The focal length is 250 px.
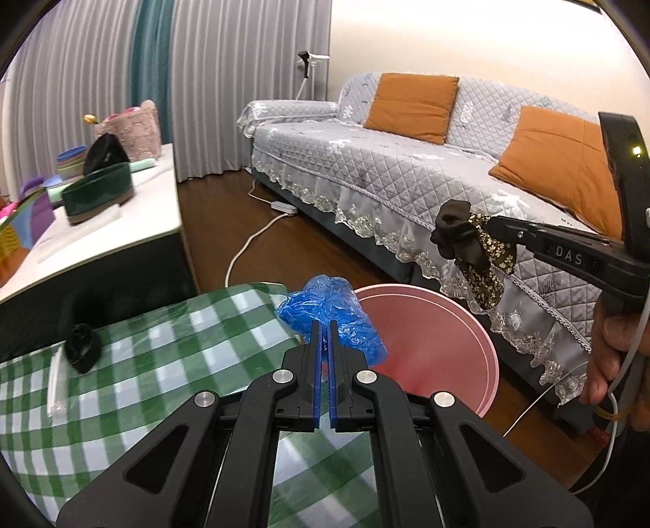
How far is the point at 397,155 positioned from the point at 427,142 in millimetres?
588

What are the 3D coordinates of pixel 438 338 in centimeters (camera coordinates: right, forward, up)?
(19.1, 38.0, -12.4)

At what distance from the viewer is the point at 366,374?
0.079 metres

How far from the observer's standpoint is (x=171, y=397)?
17.8 centimetres

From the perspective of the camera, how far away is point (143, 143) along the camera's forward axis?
54.3 cm

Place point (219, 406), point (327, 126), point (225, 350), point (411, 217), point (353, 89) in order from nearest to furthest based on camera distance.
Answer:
point (219, 406), point (225, 350), point (411, 217), point (327, 126), point (353, 89)

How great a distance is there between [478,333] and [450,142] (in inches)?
42.80

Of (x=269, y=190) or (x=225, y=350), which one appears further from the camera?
(x=269, y=190)

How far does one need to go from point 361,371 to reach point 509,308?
529mm

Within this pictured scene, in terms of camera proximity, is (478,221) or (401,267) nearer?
(478,221)

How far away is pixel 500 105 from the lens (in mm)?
767

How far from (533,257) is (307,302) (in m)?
0.477

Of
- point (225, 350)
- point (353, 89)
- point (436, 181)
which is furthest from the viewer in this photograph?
point (353, 89)

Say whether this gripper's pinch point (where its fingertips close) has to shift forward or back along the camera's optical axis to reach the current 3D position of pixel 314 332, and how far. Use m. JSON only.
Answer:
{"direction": "back", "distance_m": 0.020}

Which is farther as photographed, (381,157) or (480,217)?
(381,157)

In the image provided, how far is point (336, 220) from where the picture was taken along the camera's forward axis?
83.5cm

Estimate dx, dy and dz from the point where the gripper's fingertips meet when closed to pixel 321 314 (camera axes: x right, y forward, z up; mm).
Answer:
(-2, 8, 7)

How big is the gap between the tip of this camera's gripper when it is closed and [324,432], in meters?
0.109

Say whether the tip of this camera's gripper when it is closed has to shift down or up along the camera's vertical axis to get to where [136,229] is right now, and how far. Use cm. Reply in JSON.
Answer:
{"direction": "up", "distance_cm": 7.6}

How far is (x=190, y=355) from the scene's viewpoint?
22.1 cm

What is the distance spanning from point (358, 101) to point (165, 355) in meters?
1.820

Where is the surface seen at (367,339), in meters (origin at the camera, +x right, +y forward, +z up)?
(0.024, 0.137, -0.043)

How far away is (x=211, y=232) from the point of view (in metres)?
1.074

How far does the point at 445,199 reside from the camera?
519 mm

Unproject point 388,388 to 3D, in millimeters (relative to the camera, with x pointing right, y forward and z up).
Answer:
(20, 72, -40)

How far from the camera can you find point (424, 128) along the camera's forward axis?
1033mm

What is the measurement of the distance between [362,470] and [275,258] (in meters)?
0.829
